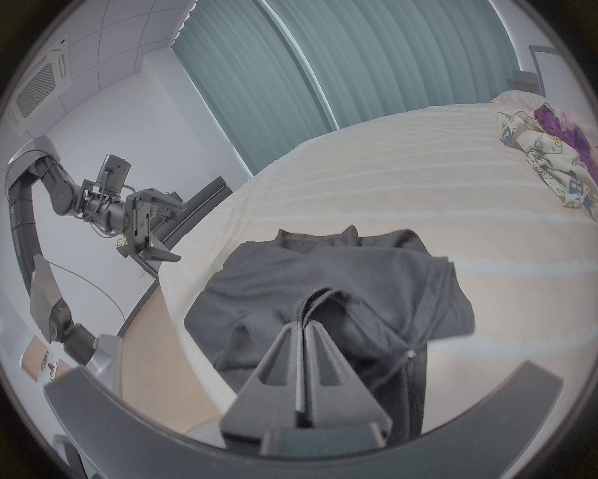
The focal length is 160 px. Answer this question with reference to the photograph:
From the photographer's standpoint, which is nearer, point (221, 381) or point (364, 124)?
point (221, 381)

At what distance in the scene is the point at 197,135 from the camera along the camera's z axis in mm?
1730

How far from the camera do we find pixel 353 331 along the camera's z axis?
0.100m

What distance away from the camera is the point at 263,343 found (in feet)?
0.398

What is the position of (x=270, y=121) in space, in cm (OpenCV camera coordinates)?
(-32.5, -135.5, 157.8)

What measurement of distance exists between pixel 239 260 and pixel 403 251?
8.81 inches

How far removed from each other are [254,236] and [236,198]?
46.9 cm

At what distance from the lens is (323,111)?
1.267m

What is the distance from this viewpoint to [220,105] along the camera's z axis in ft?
5.361

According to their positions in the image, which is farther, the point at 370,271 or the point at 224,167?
the point at 224,167

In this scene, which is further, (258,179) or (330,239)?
(258,179)

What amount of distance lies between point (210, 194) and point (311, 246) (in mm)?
2247

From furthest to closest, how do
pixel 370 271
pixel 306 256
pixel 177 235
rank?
pixel 177 235 → pixel 306 256 → pixel 370 271

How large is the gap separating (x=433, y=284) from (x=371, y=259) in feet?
0.179

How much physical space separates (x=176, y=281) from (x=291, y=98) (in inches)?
70.12

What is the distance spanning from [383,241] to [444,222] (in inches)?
3.47

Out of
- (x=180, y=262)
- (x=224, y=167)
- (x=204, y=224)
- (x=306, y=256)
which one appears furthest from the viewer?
(x=224, y=167)

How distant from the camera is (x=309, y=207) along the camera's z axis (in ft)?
1.072

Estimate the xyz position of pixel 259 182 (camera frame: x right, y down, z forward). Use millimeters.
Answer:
(-191, -280, 759)

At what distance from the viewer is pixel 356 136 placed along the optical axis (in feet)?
2.157

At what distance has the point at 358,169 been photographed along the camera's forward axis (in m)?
0.362

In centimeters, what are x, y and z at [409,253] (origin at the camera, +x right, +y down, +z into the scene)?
(9.4, 1.1, 12.1)

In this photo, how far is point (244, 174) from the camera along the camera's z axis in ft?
7.592
